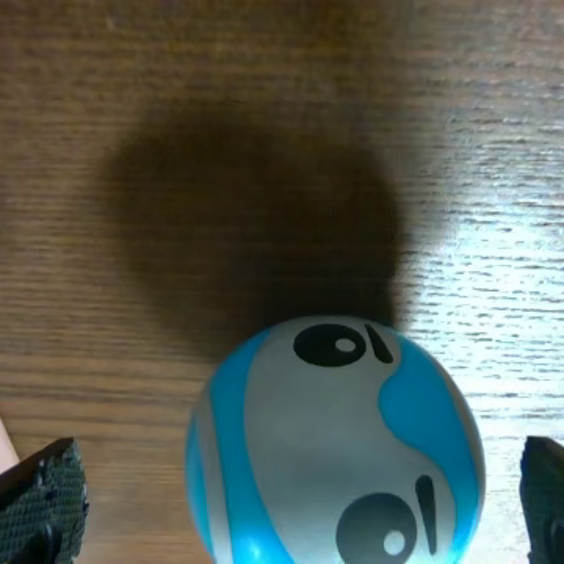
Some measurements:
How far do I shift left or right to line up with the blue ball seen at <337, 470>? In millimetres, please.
Right: 8 mm
